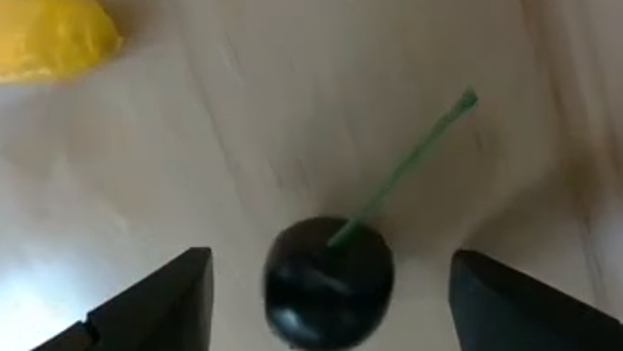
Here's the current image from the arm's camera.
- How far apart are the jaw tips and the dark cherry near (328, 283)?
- 7 mm
